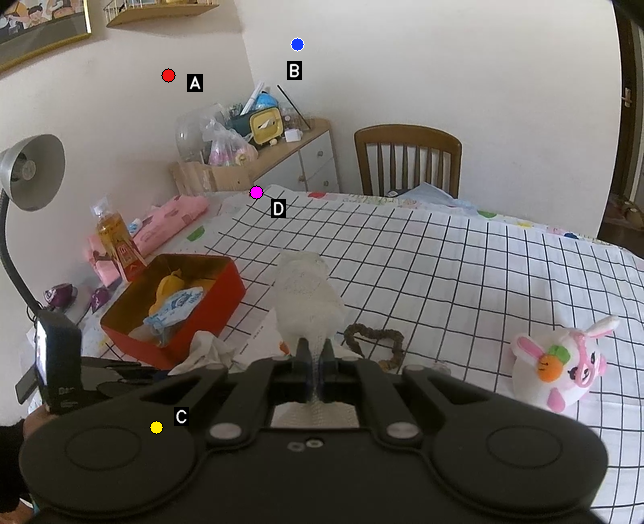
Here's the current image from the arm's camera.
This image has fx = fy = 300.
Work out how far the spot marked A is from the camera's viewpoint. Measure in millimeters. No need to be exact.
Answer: approximately 789 mm
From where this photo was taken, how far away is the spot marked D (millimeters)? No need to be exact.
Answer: approximately 784 mm
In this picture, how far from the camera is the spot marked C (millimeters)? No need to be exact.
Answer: approximately 53 mm
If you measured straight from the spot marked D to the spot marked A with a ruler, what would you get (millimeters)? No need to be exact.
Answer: approximately 603 mm
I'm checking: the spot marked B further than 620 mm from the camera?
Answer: yes
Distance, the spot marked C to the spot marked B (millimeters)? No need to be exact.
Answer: approximately 1379 mm
